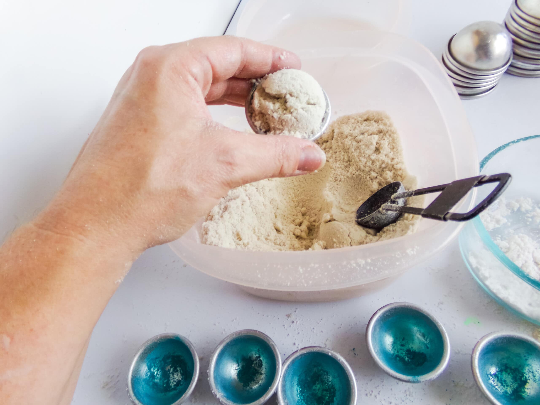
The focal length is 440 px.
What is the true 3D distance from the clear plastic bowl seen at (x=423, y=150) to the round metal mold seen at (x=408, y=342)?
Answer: 5.7 inches or so.
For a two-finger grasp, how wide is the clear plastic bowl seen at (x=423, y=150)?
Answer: 8.2 inches wide.
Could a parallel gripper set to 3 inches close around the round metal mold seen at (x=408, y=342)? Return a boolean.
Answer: True
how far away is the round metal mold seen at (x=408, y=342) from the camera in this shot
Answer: The round metal mold seen at (x=408, y=342) sits about 11.1 inches away.
